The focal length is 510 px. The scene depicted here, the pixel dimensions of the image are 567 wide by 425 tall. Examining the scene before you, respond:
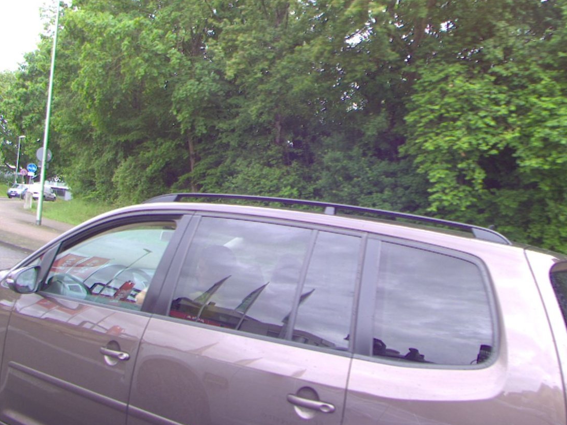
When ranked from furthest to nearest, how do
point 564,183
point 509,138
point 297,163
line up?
point 297,163 > point 564,183 > point 509,138

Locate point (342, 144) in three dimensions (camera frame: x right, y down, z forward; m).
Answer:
(1.95, -2.13, 16.63)

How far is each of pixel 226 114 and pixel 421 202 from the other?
10.5 meters

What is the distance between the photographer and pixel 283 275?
2468 mm

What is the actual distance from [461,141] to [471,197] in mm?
1439

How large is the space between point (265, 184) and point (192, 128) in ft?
19.9

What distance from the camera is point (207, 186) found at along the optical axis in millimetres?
24232

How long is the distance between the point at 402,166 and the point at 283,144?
6.56 m

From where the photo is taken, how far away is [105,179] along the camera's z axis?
29173 millimetres

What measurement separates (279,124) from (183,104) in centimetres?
386

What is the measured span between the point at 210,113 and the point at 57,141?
18368 mm

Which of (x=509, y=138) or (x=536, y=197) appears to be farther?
(x=536, y=197)

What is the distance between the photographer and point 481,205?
1434 cm

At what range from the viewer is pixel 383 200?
16.0 m

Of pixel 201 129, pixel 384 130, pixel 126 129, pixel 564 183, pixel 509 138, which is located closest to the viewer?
pixel 509 138

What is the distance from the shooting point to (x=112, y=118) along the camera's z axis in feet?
87.8

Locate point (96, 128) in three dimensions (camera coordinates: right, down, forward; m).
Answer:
(-9.21, -4.02, 25.99)

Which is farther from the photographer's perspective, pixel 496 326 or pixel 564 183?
pixel 564 183

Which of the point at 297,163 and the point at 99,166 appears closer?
the point at 297,163

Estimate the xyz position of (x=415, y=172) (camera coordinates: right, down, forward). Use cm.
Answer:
(400, -117, 1522)

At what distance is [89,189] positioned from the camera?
103 feet

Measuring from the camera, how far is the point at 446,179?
12828 millimetres

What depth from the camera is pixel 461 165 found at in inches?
498
